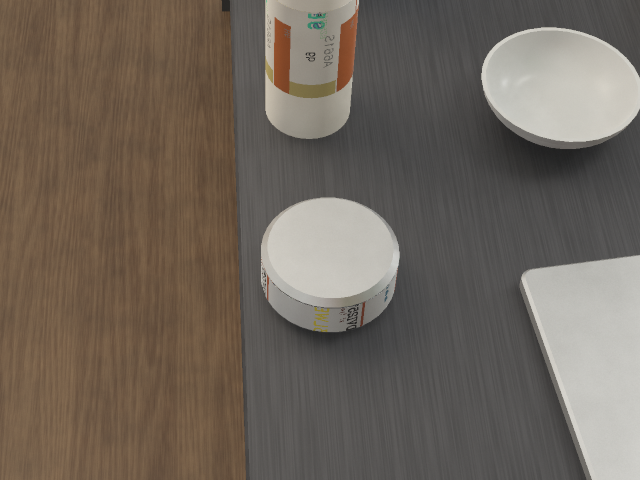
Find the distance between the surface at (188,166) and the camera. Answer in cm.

185.1 cm

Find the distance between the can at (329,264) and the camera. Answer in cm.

72.7 cm

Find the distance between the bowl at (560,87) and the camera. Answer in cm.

87.2 cm

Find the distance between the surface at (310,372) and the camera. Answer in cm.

72.1 cm

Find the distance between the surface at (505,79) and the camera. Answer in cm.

86.6 cm

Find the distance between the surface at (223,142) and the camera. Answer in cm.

188.4 cm

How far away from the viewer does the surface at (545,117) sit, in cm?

85.3 cm

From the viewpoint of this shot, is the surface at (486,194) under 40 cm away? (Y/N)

N

